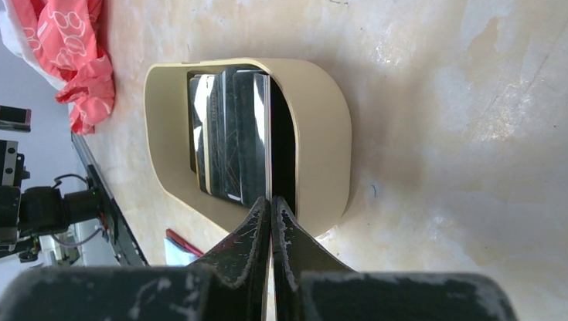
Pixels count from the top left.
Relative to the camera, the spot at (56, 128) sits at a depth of 85.1 cm.
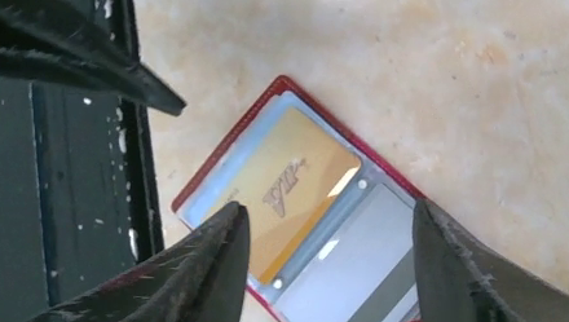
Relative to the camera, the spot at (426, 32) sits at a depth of 29.9 cm.
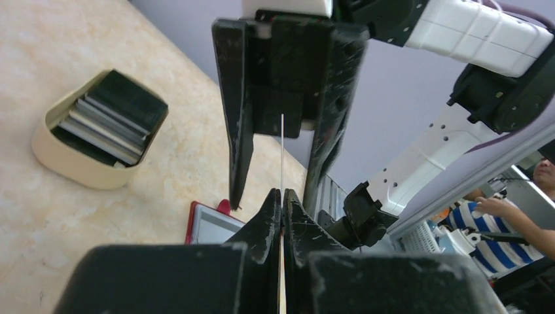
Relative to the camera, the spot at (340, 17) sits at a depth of 24.7 cm.
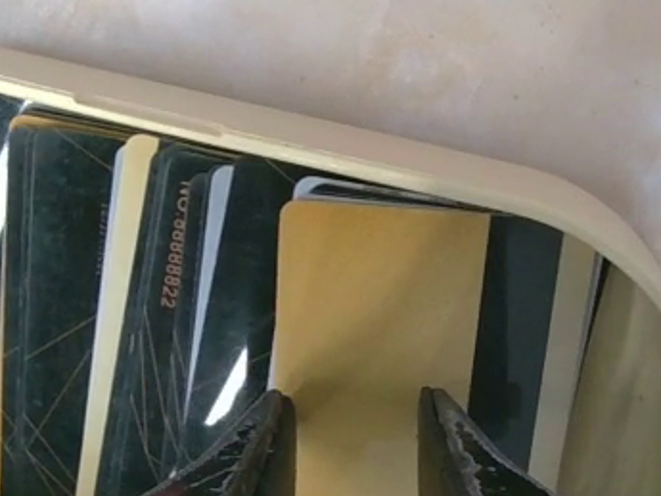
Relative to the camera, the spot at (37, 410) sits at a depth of 17.5 cm.
